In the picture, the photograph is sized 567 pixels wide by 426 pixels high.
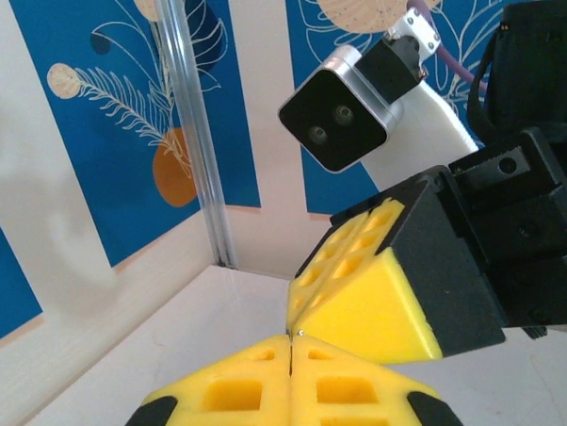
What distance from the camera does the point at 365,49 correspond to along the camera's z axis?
1.924 feet

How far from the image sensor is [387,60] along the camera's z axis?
5.69 inches

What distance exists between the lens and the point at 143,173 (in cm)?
70.0

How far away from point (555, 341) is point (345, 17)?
0.585 metres

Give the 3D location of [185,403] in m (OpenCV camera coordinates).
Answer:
(-0.017, 0.032, 0.062)

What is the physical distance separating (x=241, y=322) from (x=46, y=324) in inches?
12.06

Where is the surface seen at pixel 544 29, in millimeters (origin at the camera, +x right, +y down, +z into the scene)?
(116, -81, 163)

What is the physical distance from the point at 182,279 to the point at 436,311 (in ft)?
2.494

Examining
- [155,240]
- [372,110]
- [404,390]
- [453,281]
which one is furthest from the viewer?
[155,240]

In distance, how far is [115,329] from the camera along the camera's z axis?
0.668 metres

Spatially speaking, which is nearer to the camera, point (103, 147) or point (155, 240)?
point (103, 147)

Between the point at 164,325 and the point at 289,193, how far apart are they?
1.152 feet

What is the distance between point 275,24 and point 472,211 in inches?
23.42

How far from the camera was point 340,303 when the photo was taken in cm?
10.9

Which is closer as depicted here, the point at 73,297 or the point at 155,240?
the point at 73,297

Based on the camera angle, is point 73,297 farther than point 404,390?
Yes

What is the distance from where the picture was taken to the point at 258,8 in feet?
2.091

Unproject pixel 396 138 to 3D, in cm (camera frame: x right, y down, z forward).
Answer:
(5.3, -3.5, 17.1)

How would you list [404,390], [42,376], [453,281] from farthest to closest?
[42,376], [453,281], [404,390]

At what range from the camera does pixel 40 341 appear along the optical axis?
21.78 inches

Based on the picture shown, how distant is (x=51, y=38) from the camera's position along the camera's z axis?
21.09 inches

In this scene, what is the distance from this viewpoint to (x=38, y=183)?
0.536 metres

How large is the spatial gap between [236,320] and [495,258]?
1.943 ft
